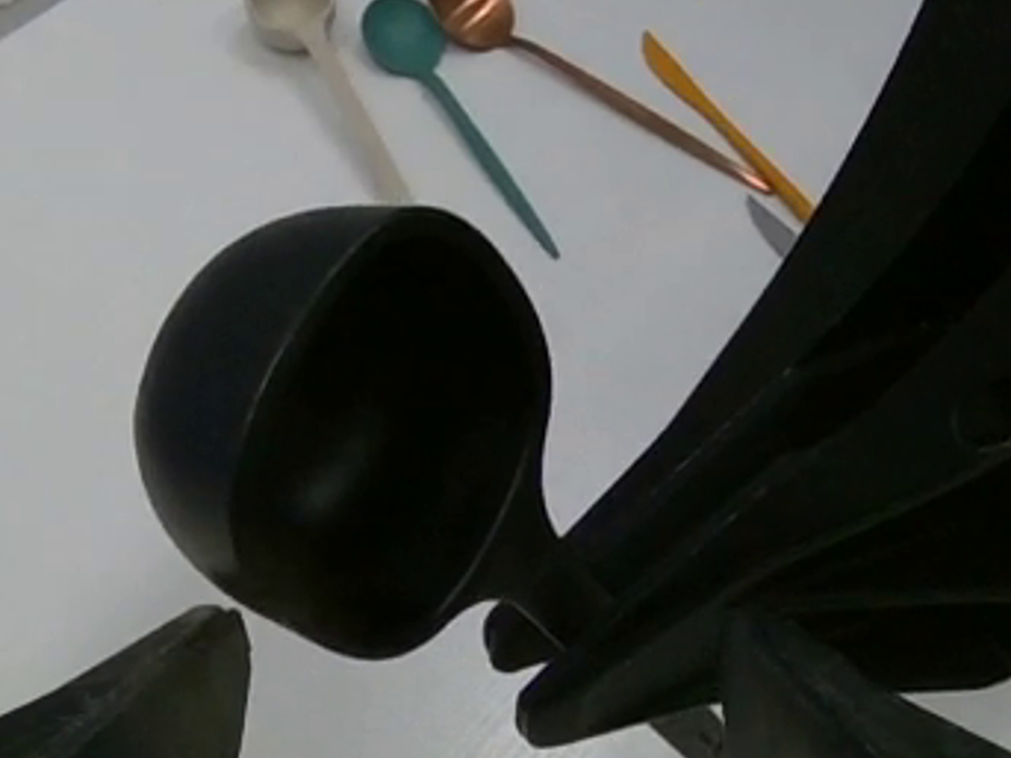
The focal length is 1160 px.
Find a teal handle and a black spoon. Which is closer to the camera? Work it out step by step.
Teal handle: pixel (440, 92), depth: about 57.8 cm
Black spoon: pixel (343, 405), depth: about 13.0 cm
Compare the depths: 13.0 < 57.8
Answer: black spoon
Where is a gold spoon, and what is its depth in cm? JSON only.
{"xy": [473, 4], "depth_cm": 59.2}
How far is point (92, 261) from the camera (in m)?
0.51
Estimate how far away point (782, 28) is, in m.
0.63
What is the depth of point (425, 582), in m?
0.13
